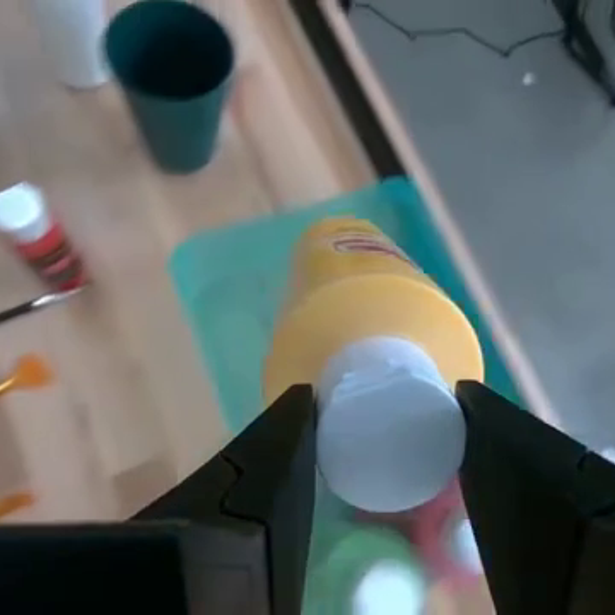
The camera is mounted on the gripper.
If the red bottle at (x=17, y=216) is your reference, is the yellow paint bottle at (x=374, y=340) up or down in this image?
Down.
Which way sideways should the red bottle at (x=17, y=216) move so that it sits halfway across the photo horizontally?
Right.
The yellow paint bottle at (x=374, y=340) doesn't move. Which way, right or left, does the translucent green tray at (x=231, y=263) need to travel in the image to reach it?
Right.
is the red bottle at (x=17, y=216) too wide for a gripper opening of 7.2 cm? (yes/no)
No.
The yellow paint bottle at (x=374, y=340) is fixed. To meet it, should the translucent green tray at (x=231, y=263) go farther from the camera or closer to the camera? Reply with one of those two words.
Closer.
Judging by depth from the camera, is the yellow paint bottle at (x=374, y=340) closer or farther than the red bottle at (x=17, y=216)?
Closer.
